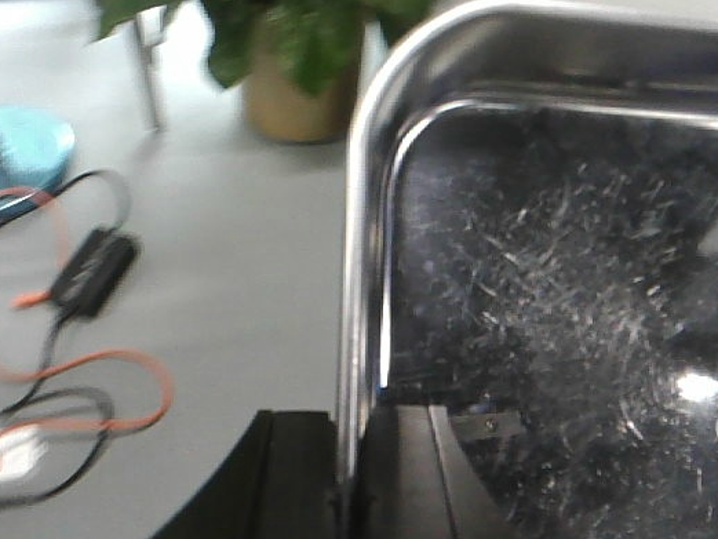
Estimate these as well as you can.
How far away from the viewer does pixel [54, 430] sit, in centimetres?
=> 115.1 centimetres
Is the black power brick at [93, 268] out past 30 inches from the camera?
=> Yes
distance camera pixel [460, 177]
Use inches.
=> 9.7 inches
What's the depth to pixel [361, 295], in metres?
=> 0.166 metres
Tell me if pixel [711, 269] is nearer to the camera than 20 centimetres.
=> No
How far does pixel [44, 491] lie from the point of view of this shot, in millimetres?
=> 1097 millimetres
